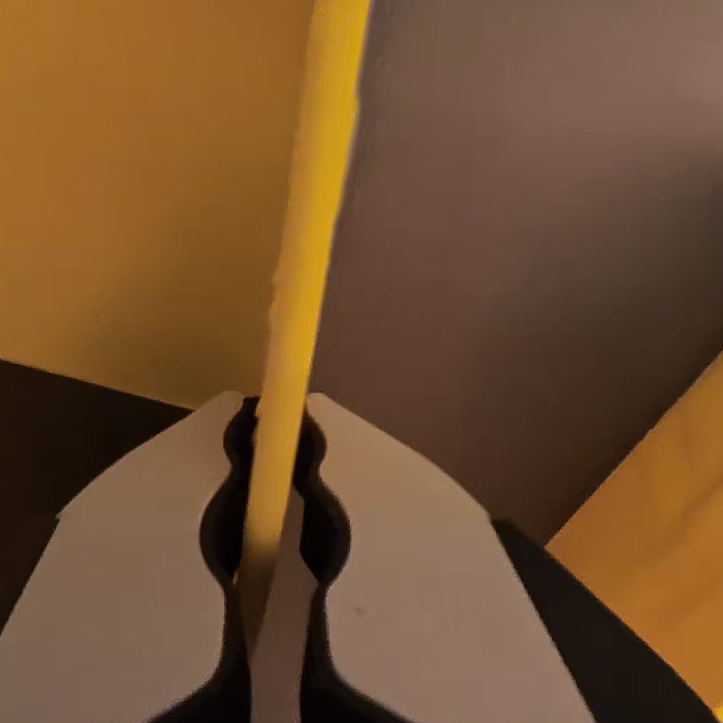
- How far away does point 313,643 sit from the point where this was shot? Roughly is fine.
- 7 cm or so.
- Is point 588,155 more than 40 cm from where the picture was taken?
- No
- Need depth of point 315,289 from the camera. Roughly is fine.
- About 10 cm from the camera.
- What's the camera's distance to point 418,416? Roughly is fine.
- Estimated at 22 cm.
